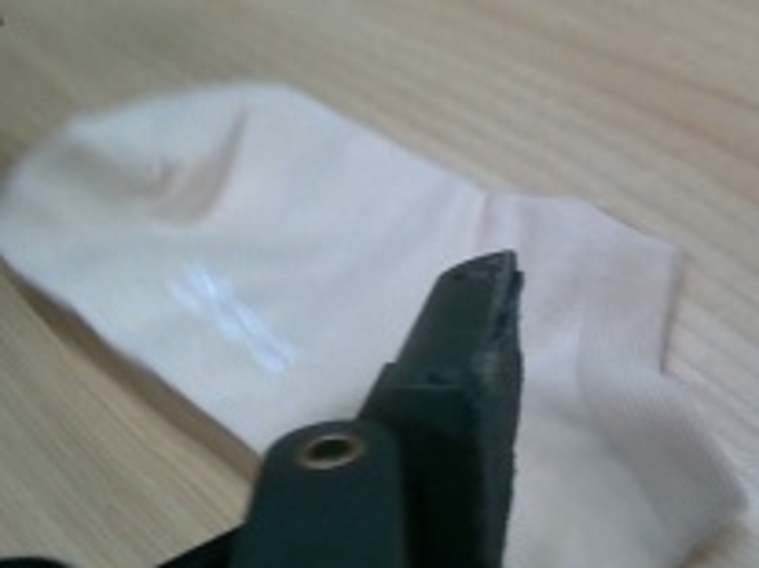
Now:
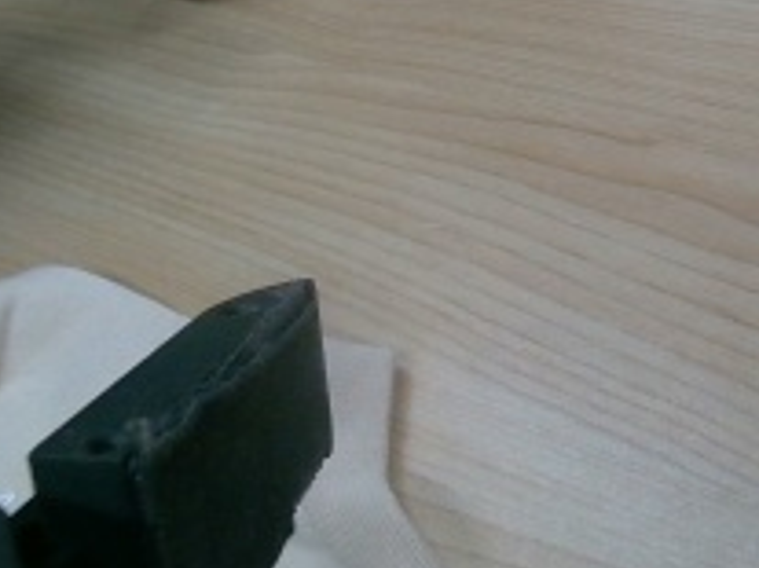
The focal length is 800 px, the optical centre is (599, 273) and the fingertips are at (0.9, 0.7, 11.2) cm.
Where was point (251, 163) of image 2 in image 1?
[381, 80]
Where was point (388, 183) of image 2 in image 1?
[543, 140]
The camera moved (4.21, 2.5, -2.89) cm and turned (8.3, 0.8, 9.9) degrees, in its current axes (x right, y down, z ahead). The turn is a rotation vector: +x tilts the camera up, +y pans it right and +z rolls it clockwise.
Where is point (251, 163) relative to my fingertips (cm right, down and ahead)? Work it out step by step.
Match in image 1: (381, 80)
Lens distortion: small
Without the rotation = (381, 80) rotated by (-8.3, -0.8, -9.9) degrees = (354, 238)
Shift in x = 354 - 251 = 103 px
Pixels from centre = 354 - 599 = -245 px
Depth = (focal length * move right - pixels from centre * move ahead) / shift = (800 * 4.21 - (-245) * (-2.89)) / 103 = (3368 - 708.05) / 103 = 2659.95 / 103 = 25.8 cm
Right of the camera = (x - centre x) * depth / focal length = (251 - 599) * 25.8 / 800 = -11.2 cm
Down from the camera = (y - centre y) * depth / focal length = (163 - 273) * 25.8 / 800 = -3.5 cm
Offset = (right, down, depth) - fingertips = (-11.2, -3.5, 25.8) - (0.9, 0.7, 11.2) = (-12.1, -4.2, 14.6) cm
If I closed now, would that point be between the fingertips? no
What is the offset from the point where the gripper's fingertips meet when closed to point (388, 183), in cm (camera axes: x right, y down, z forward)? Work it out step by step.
Match in image 1: (543, 140)
Lens distortion: small
Without the rotation = (543, 140) rotated by (-8.3, -0.8, -9.9) degrees = (521, 269)
Shift in x = 521 - 388 = 133 px
Pixels from centre = 521 - 599 = -78 px
Depth = (focal length * move right - pixels from centre * move ahead) / shift = (800 * 4.21 - (-78) * (-2.89)) / 133 = (3368 - 225.42) / 133 = 3142.58 / 133 = 23.6 cm
Right of the camera = (x - centre x) * depth / focal length = (388 - 599) * 23.6 / 800 = -6.2 cm
Down from the camera = (y - centre y) * depth / focal length = (183 - 273) * 23.6 / 800 = -2.7 cm
Offset = (right, down, depth) - fingertips = (-6.2, -2.7, 23.6) - (0.9, 0.7, 11.2) = (-7.1, -3.4, 12.4) cm
If I closed now, would that point be between the fingertips? no
